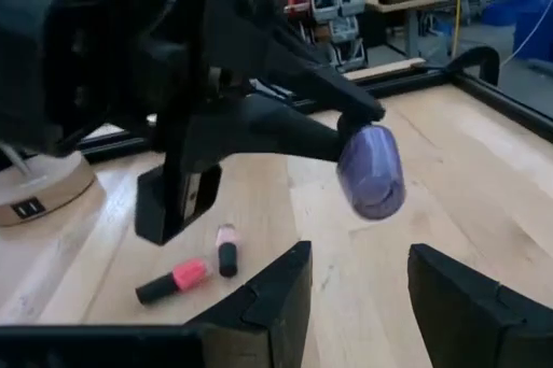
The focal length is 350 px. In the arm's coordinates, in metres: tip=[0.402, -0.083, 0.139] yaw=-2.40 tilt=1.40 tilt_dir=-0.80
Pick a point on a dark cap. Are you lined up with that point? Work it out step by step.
Dark cap: pixel (225, 250)
Going straight down, the gripper lands: below the image
Error right in the image ≈ -0.120 m
Error up in the image ≈ 0.160 m
Image right, in the arm's axes = (cos(yaw), sin(yaw)) = (cos(-2.40), sin(-2.40)) = (-0.737, -0.675)
Image up, in the arm's axes = (-sin(yaw), cos(yaw)) = (0.675, -0.737)
Move = error right × image right + error up × image up = -0.120 × (-0.737, -0.675) + 0.160 × (0.675, -0.737) = (0.196, -0.037) m
New position = tip + move = (0.402, -0.083) + (0.196, -0.037) = (0.598, -0.120) m
Length of the move = √(0.196² + (-0.037)²) = 0.199 m
Lined up (within 0.02 m)? 0.199 ≥ 0.02, so no
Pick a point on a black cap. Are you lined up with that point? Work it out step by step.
Black cap: pixel (169, 282)
Going straight down, the gripper lands: below the image
Error right in the image ≈ -0.163 m
Error up in the image ≈ 0.130 m
Image right, in the arm's axes = (cos(yaw), sin(yaw)) = (cos(-2.40), sin(-2.40)) = (-0.737, -0.675)
Image up, in the arm's axes = (-sin(yaw), cos(yaw)) = (0.675, -0.737)
Move = error right × image right + error up × image up = -0.163 × (-0.737, -0.675) + 0.130 × (0.675, -0.737) = (0.208, 0.014) m
New position = tip + move = (0.402, -0.083) + (0.208, 0.014) = (0.610, -0.069) m
Length of the move = √(0.208² + 0.014²) = 0.208 m
Lined up (within 0.02 m)? 0.208 ≥ 0.02, so no
